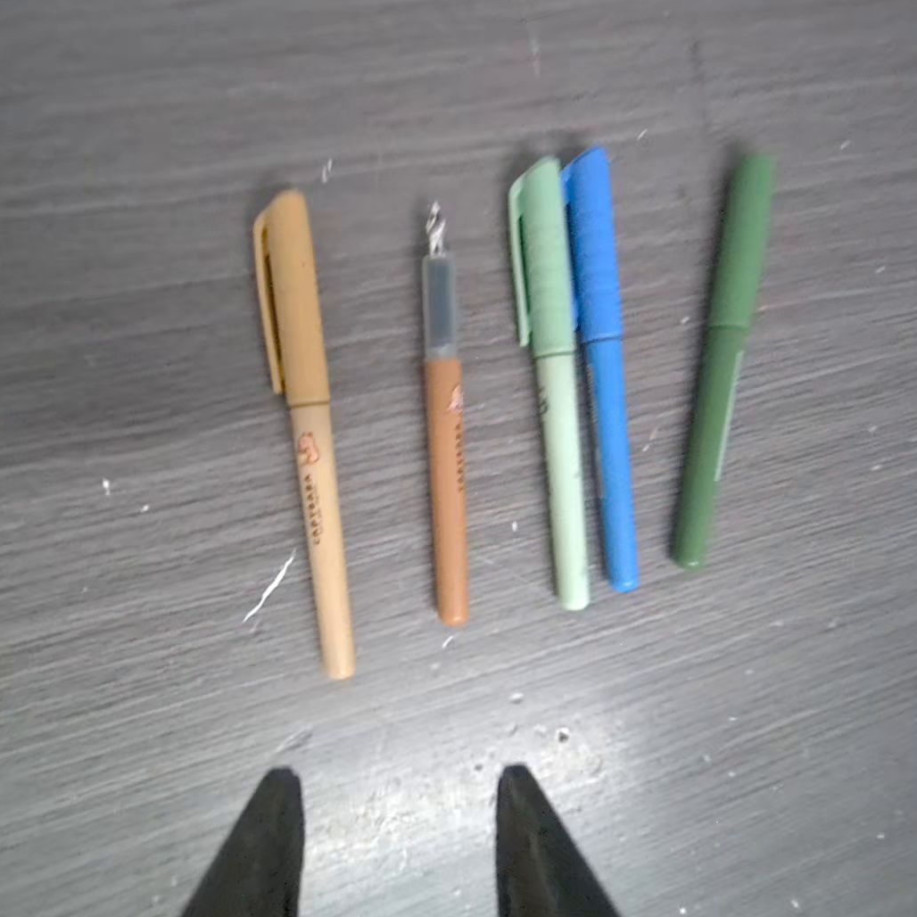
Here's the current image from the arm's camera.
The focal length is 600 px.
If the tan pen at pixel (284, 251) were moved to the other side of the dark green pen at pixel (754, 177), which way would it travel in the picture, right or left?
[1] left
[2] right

2

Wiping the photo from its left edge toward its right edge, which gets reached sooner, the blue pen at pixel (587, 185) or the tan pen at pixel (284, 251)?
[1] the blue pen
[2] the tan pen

2

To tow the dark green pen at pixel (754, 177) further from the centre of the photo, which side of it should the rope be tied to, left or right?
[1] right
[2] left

1

